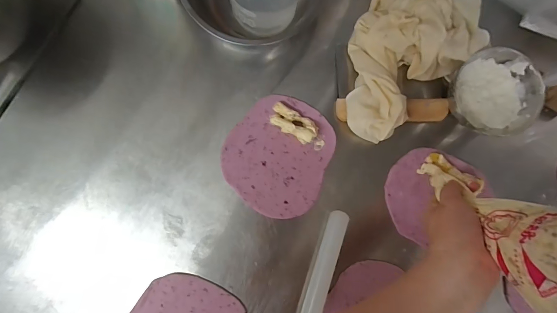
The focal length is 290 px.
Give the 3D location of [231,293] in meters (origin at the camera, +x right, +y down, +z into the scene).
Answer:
(-0.063, 0.182, 0.393)

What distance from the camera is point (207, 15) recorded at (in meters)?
0.39

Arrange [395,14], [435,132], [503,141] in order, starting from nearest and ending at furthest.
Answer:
1. [395,14]
2. [503,141]
3. [435,132]

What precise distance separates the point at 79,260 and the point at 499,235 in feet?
1.61

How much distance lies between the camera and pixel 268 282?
0.40 m

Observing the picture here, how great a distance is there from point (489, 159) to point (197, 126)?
42.8cm

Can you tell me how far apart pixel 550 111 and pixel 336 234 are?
352 mm

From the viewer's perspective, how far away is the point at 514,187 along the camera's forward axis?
419mm

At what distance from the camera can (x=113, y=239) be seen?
1.300 ft

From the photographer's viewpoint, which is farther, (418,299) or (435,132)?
(435,132)

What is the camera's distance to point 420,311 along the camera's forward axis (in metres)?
0.26

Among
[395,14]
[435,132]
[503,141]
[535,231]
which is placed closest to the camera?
[535,231]

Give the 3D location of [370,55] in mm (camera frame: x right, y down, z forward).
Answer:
(121, -133, 387)

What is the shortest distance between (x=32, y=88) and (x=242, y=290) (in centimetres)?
39.1

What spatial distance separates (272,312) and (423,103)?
349 mm

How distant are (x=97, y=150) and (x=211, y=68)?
0.629ft

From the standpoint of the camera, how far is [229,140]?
0.40 m

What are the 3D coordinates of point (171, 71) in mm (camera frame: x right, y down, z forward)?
(-153, -121, 421)

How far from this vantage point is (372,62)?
1.252 ft

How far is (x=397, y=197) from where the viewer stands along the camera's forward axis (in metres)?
0.41

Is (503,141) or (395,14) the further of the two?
(503,141)

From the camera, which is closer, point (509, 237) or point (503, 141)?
point (509, 237)

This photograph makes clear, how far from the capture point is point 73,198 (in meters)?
0.39
